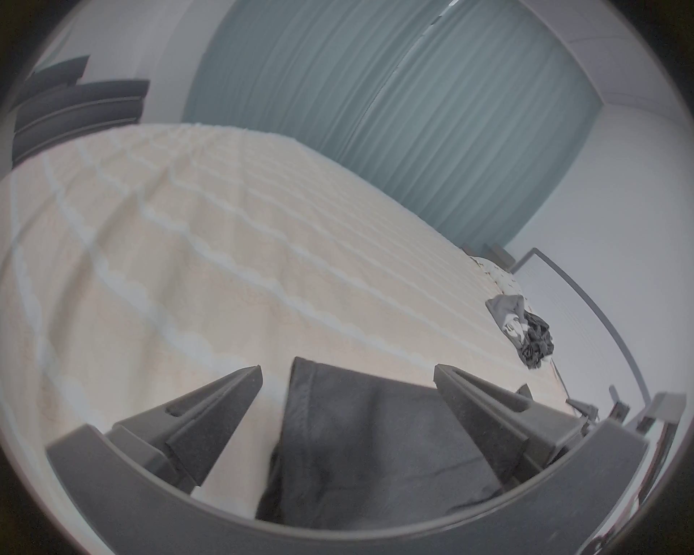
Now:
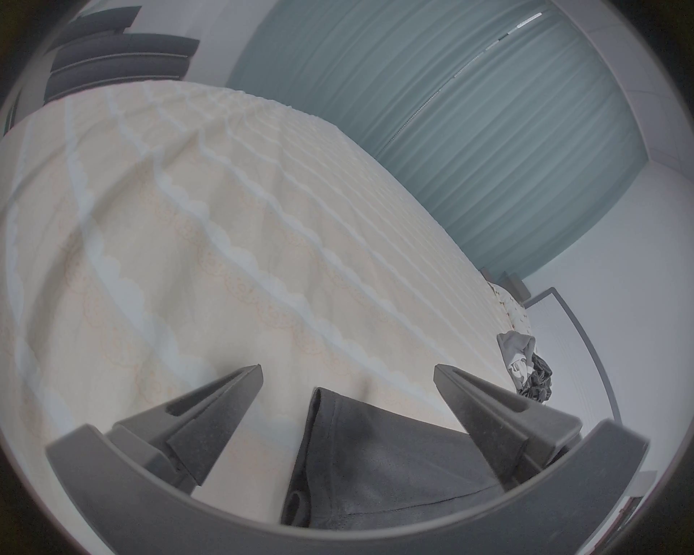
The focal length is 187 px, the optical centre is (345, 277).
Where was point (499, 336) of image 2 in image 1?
[487, 302]
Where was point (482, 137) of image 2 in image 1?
[436, 120]
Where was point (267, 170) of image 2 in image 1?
[233, 188]
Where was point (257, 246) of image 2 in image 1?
[232, 248]
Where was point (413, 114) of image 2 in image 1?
[366, 112]
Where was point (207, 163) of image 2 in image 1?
[181, 191]
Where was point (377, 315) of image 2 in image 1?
[347, 290]
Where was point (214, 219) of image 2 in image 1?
[194, 233]
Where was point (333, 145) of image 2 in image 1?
[293, 157]
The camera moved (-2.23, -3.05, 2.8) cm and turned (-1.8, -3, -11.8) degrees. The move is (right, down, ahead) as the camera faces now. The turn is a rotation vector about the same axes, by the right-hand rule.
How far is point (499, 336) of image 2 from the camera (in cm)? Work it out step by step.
Same point in image 1: (487, 302)
Lens distortion: too large to triangulate
Depth by eye ~ 53.3 cm
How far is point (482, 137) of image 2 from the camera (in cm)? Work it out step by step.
Same point in image 1: (436, 120)
Lens distortion: too large to triangulate
Depth by eye ~ 93.5 cm
